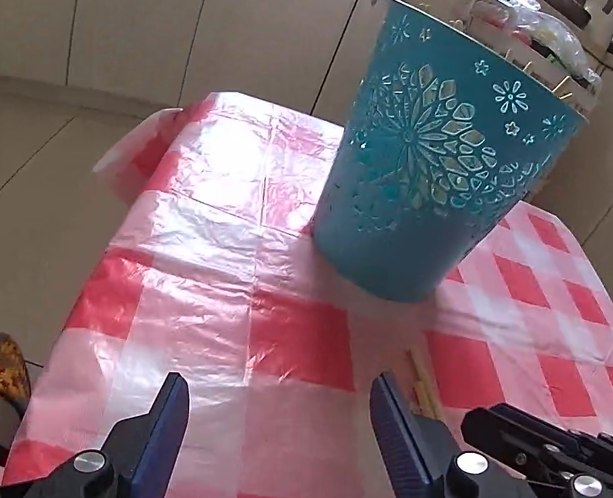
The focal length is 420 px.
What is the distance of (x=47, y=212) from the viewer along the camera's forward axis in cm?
75.8

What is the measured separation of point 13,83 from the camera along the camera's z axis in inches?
39.31

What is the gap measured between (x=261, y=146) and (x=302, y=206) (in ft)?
0.261

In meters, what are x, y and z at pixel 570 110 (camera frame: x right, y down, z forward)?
(0.127, -0.068, 0.162)

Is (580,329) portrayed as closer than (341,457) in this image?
No

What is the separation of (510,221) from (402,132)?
11.86 inches

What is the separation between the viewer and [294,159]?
347 mm

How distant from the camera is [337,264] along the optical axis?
0.257m

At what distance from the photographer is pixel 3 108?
3.170ft

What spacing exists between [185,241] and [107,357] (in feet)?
0.289

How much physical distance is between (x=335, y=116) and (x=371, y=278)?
0.966 meters

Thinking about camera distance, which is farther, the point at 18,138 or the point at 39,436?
the point at 18,138

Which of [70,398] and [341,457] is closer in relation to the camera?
[70,398]

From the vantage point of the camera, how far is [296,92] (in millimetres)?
1087

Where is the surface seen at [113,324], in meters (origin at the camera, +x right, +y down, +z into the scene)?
(-0.085, 0.033, 0.168)

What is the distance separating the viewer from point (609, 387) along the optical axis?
28.0 centimetres

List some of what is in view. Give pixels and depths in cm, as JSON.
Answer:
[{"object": "chopsticks", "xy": [422, 385], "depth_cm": 21.3}]

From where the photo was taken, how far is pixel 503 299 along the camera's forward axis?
1.026 ft
